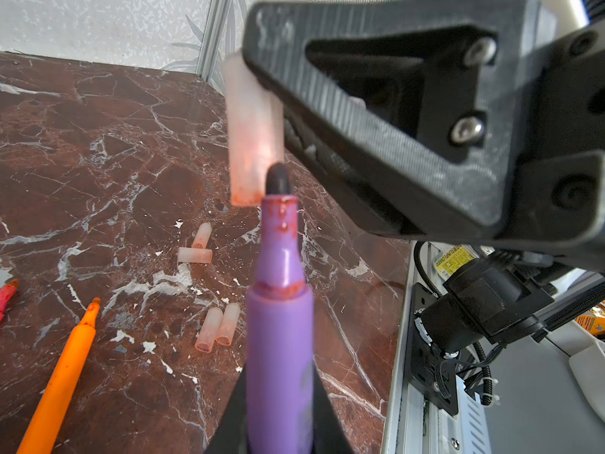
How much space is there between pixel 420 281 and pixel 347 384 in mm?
302

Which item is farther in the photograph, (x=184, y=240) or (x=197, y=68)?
(x=197, y=68)

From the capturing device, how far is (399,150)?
68 mm

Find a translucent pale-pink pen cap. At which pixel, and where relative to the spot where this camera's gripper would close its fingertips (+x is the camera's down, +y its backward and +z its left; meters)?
(252, 137), offset (-0.072, 0.028, 0.004)

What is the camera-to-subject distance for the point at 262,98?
66mm

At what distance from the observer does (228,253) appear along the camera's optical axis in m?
0.32

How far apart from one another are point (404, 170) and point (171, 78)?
69.8 centimetres

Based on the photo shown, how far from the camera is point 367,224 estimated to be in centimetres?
10.6

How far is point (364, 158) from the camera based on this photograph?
69mm

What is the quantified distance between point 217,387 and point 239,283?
4.17 inches

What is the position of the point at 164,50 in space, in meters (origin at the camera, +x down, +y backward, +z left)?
(-0.413, -0.608, 0.348)

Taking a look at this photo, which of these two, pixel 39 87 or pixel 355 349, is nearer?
pixel 355 349

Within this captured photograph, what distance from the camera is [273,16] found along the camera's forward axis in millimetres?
61

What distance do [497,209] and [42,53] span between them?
684 mm

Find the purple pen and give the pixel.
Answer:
[281,333]

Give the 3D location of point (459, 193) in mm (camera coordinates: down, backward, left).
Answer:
(-8, -70, -41)

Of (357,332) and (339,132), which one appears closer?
(339,132)

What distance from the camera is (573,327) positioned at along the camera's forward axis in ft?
1.92

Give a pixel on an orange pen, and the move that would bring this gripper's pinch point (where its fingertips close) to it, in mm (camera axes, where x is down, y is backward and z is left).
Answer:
(63, 373), offset (41, -62, 150)

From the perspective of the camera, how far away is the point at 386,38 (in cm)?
6.9
